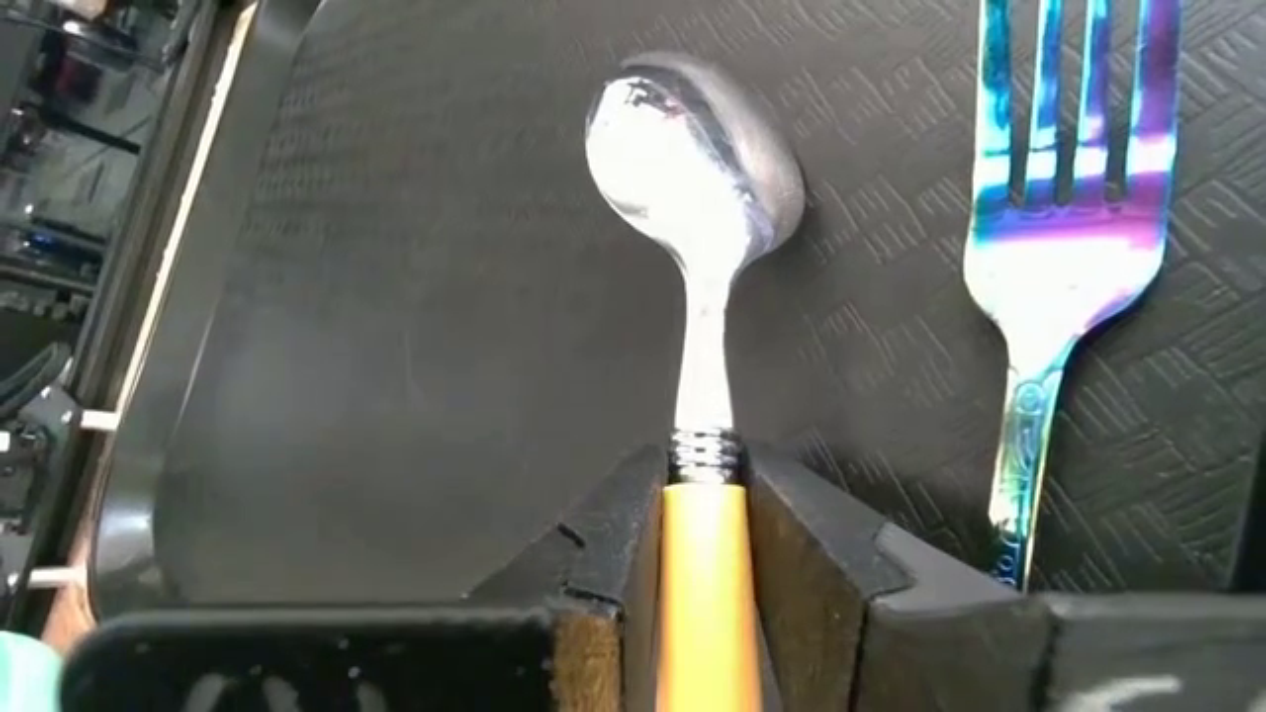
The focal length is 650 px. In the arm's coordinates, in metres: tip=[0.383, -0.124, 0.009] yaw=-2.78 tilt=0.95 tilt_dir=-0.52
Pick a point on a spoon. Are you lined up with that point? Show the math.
Spoon: pixel (693, 178)
Going straight down, the gripper lands at: (758, 473)
Gap right in the picture ~ 0.008 m, ignoring height (the point only appears left of the landing spot because of the viewpoint)
Gap up in the picture ~ 0.046 m
Picture right, in the arm's axes = (cos(yaw), sin(yaw)) = (cos(-2.78), sin(-2.78)) = (-0.935, -0.354)
Picture up, in the arm's axes = (-sin(yaw), cos(yaw)) = (0.354, -0.935)
Move = gap right * picture right + gap up * picture up = 0.008 * (-0.935, -0.354) + 0.046 * (0.354, -0.935) = (0.009, -0.046) m
Target = tip + move = (0.383, -0.124) + (0.009, -0.046) = (0.392, -0.170) m
Length of the move = sqrt(0.009**2 + (-0.046)**2) = 0.047 m
Lined up (within 0.02 m)? 0.047 >= 0.02, so no
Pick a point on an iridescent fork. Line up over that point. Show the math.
Iridescent fork: pixel (1065, 218)
Going straight down, the gripper lands at: (758, 473)
Gap right in the picture ~ 0.055 m
Gap up in the picture ~ 0.033 m
Picture right, in the arm's axes = (cos(yaw), sin(yaw)) = (cos(-2.78), sin(-2.78)) = (-0.935, -0.354)
Picture up, in the arm's axes = (-sin(yaw), cos(yaw)) = (0.354, -0.935)
Move = gap right * picture right + gap up * picture up = 0.055 * (-0.935, -0.354) + 0.033 * (0.354, -0.935) = (-0.040, -0.050) m
Target = tip + move = (0.383, -0.124) + (-0.040, -0.050) = (0.343, -0.174) m
Length of the move = sqrt((-0.040)**2 + (-0.050)**2) = 0.064 m
Lined up to begin with (within 0.02 m)? 0.064 >= 0.02, so no
